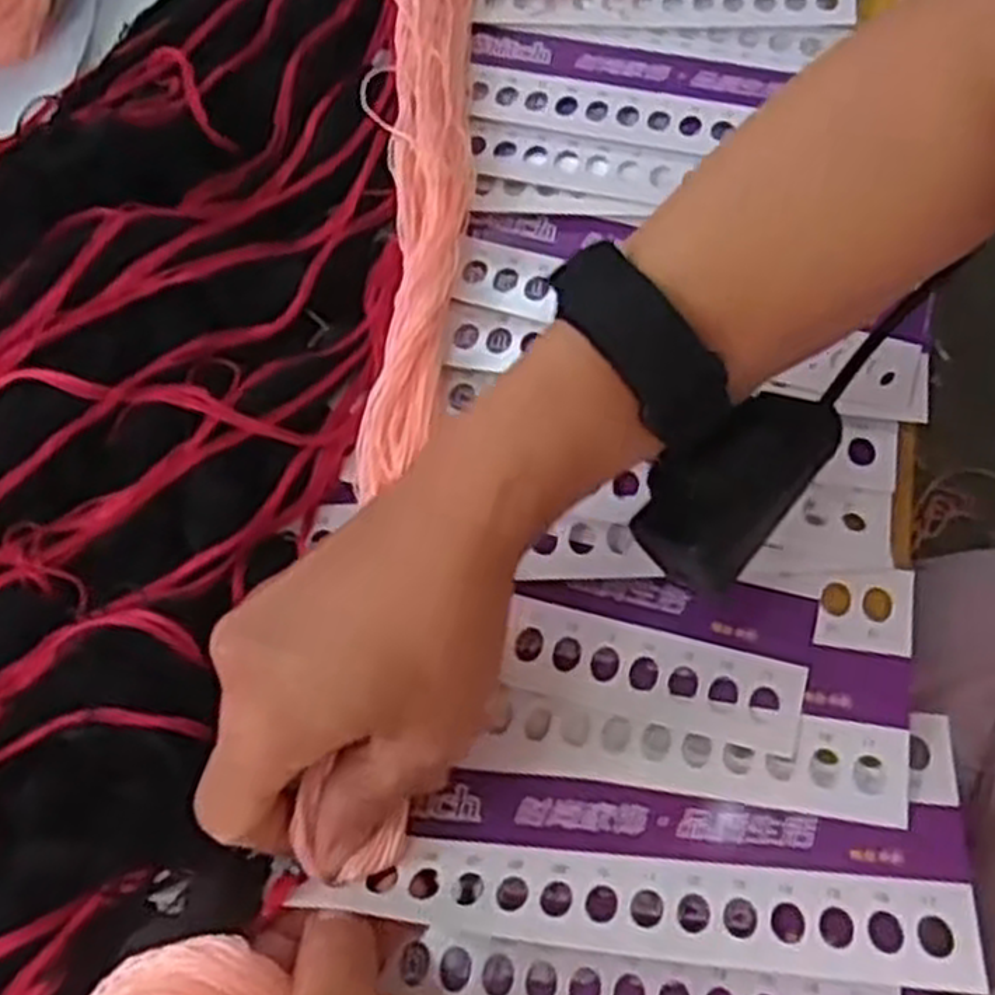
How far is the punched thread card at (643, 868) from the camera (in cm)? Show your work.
Edges: (298, 899), (983, 957)
Actual size ≈ 20.7 cm
Size in pixels = √((983 − 298)² + (957 − 899)²) = 687 px
Focal length ≈ 1070 px
Depth = focal length × actual size ÷ size in pixels = 1070 × 20.7 ÷ 687 = 32.2 cm
